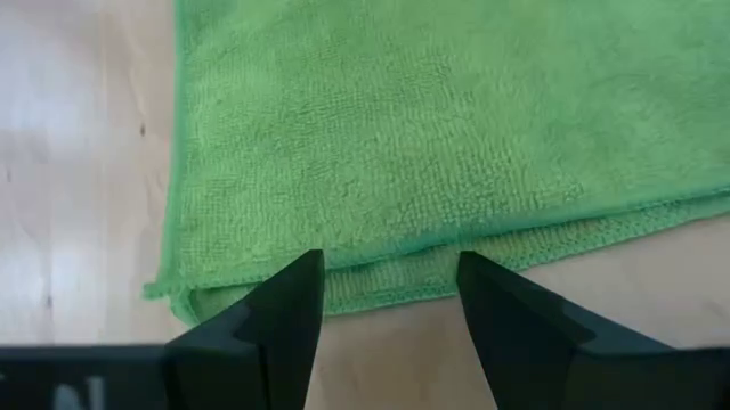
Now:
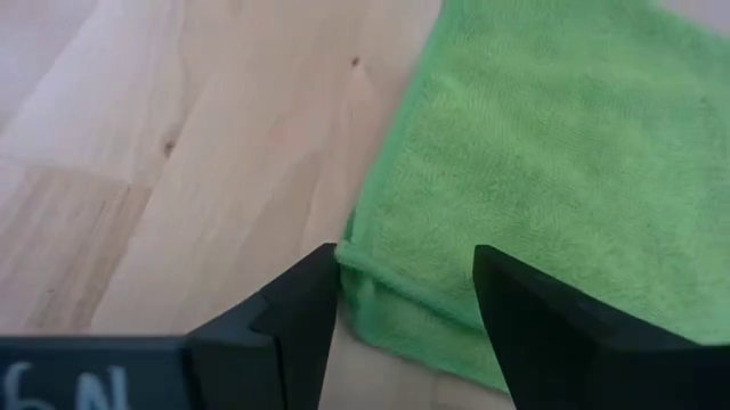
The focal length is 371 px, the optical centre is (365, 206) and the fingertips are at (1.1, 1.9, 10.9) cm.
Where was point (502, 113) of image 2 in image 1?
[265, 70]
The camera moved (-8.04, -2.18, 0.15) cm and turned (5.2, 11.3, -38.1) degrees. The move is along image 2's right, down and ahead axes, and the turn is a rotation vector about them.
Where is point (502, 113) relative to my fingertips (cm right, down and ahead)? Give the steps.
In image 1: (265, 70)
Lens distortion: small
Without the rotation = (265, 70) rotated by (-5.2, -11.3, 38.1) degrees = (291, 43)
Shift in x = 291 - 502 = -211 px
Pixels from centre = 291 - 365 = -74 px
Depth = (focal length * move right - pixels from centre * move ahead) / shift = (371 * (-8.04) - (-74) * 0.15) / (-211) = (-2982.84 - (-11.1)) / (-211) = -2971.74 / (-211) = 14.1 cm
Right of the camera = (x - centre x) * depth / focal length = (502 - 365) * 14.1 / 371 = 5.2 cm
Down from the camera = (y - centre y) * depth / focal length = (113 - 206) * 14.1 / 371 = -3.5 cm
From the fingertips = (right, down, depth) - fingertips = (5.2, -3.5, 14.1) - (1.1, 1.9, 10.9) = (4.1, -5.4, 3.2) cm
Between the fingers? no
